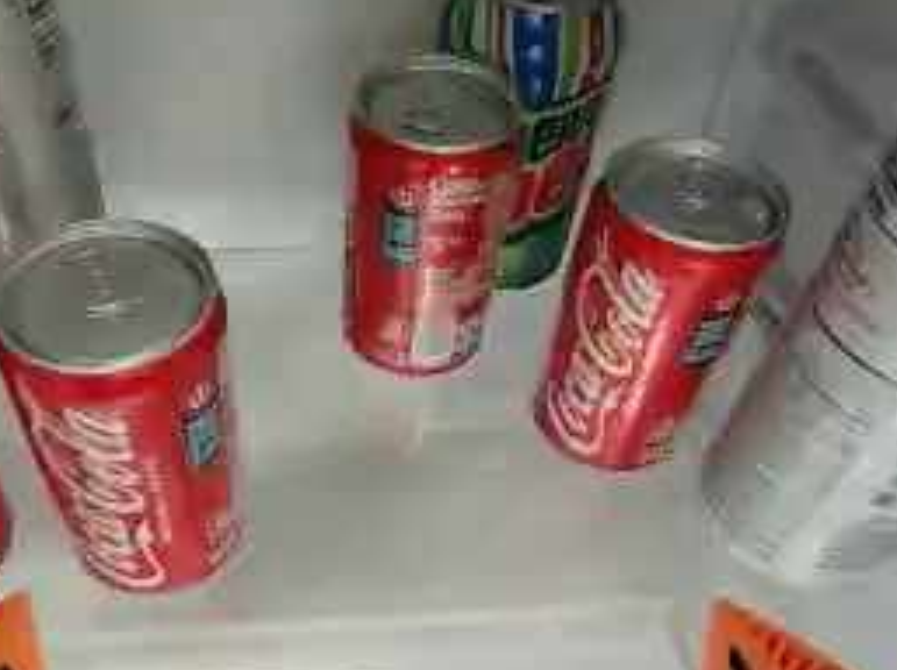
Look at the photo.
Query: Would a 110 mm slot accommodate the small red metal can at (682, 225) widthwise?
(A) No (B) Yes
Result: (B) Yes
Query: I want to know how far the small red metal can at (682, 225) is from the camera.
(A) 779 mm (B) 424 mm (C) 125 mm (D) 230 mm
Result: (D) 230 mm
Query: longest dimension the small red metal can at (682, 225)
(A) 54 mm (B) 222 mm (C) 26 mm (D) 109 mm
Result: (D) 109 mm
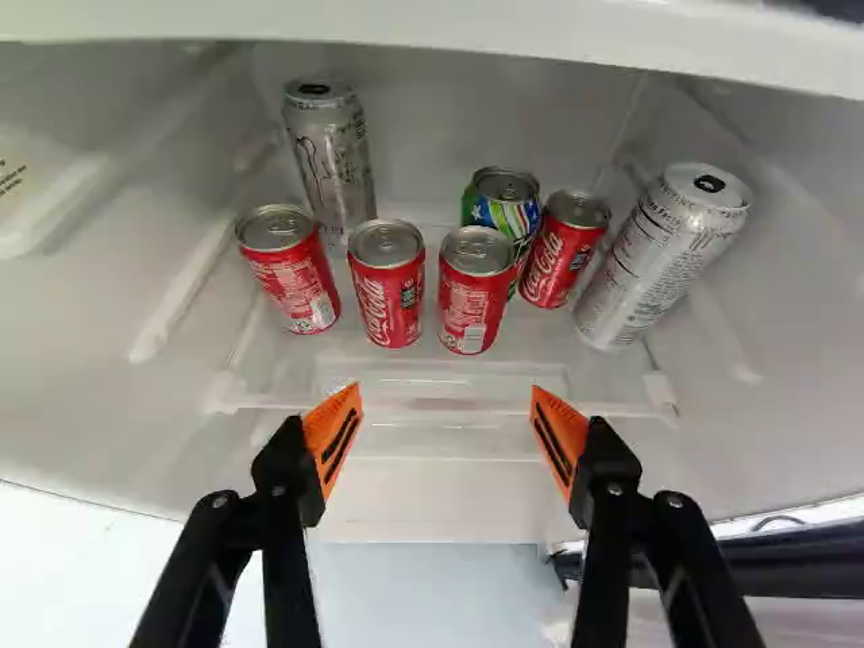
Query: Would a 79 mm slot accommodate the tall silver can at (689, 215) widthwise?
(A) Yes (B) No
Result: (A) Yes
Query: I want to know how far the tall silver can at (689, 215) is from the camera.
(A) 400 mm (B) 1665 mm (C) 196 mm (D) 816 mm
Result: (C) 196 mm
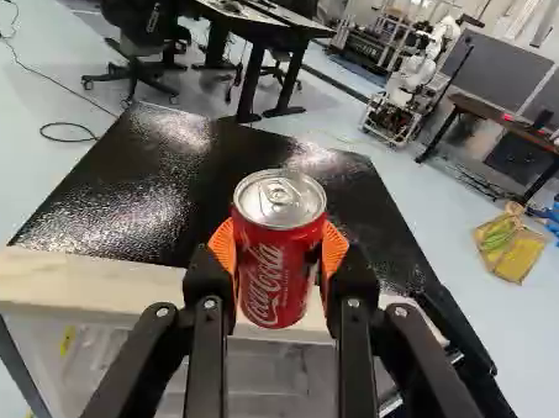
Query: Would a 50 mm slot accommodate the red drink can widthwise?
(A) Yes (B) No
Result: (A) Yes
Query: I want to know how far the yellow bag at (510, 247) is from the camera.
(A) 1767 mm (B) 3633 mm (C) 2534 mm (D) 5208 mm
Result: (A) 1767 mm
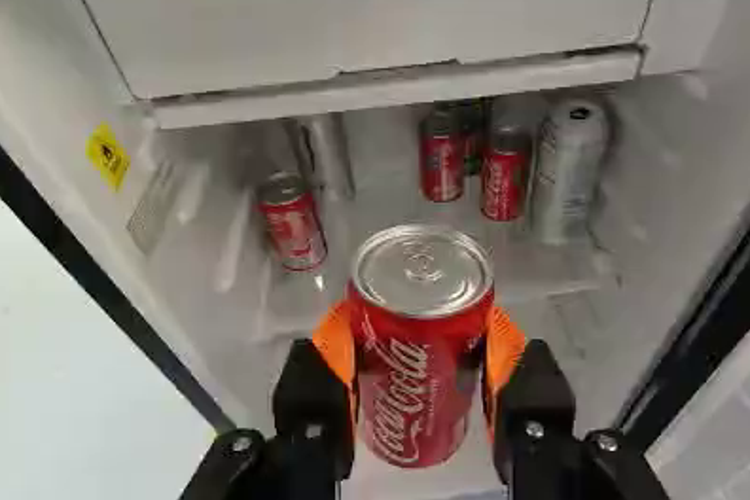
Query: I want to know how far the tall silver can at (574, 135) is from the camera.
(A) 264 mm (B) 1122 mm (C) 428 mm (D) 693 mm
Result: (C) 428 mm
